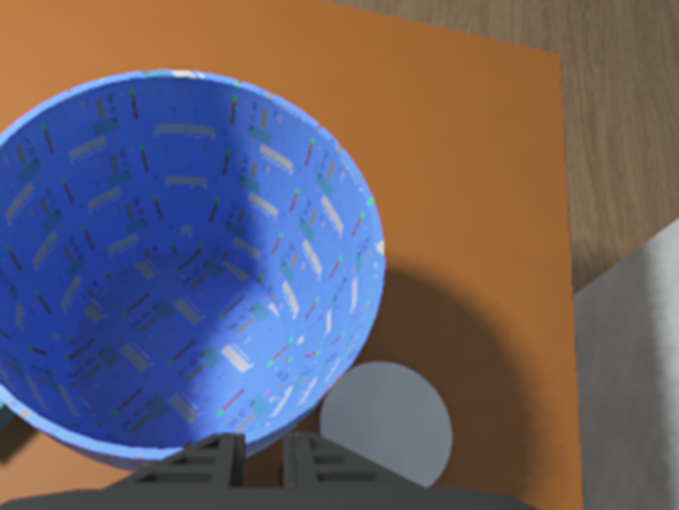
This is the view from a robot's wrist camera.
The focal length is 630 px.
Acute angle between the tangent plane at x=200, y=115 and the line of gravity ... 2 deg
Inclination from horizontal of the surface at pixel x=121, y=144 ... 86 deg
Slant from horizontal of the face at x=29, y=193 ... 87 deg
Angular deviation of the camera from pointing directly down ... 29 deg
